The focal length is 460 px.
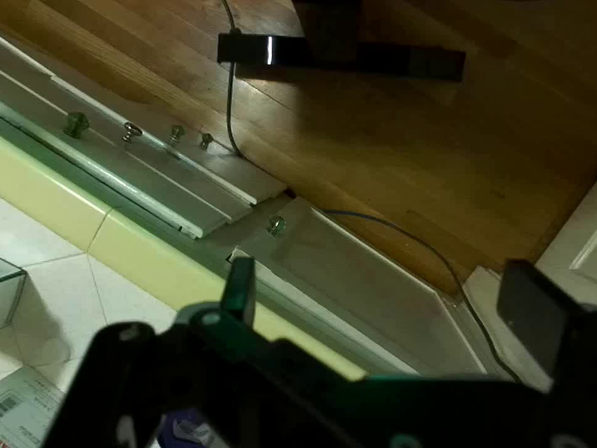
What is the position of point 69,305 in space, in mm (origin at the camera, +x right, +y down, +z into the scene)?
(-243, 87, 478)

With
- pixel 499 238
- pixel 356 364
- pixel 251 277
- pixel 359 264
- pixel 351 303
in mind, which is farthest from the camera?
pixel 499 238

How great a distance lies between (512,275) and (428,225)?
4.015 feet

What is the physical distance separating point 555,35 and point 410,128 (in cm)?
42.9

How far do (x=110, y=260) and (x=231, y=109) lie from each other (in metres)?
0.965

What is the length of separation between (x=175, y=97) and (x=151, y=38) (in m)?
0.182

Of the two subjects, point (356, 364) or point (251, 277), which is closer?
point (251, 277)

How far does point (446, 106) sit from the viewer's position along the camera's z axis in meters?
1.282

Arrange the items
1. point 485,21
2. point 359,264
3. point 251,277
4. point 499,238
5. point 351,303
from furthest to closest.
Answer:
point 499,238 > point 485,21 > point 359,264 > point 351,303 > point 251,277

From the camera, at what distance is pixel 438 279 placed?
53.17 inches

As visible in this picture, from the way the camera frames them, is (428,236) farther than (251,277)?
Yes

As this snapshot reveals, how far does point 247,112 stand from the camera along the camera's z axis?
1350 mm

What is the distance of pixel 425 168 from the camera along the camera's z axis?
51.75 inches

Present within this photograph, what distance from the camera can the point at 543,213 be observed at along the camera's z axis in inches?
51.32

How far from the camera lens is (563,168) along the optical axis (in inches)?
50.39

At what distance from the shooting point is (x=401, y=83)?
128.4 cm

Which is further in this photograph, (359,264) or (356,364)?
(359,264)

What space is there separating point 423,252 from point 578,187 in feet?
1.487

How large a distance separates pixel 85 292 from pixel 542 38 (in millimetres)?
1275

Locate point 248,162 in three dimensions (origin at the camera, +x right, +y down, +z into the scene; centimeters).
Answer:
(-14.8, -18.2, 134.3)

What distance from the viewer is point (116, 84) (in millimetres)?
1375

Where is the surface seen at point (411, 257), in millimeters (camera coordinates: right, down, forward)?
(334, 100, 1352)

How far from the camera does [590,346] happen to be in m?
0.098
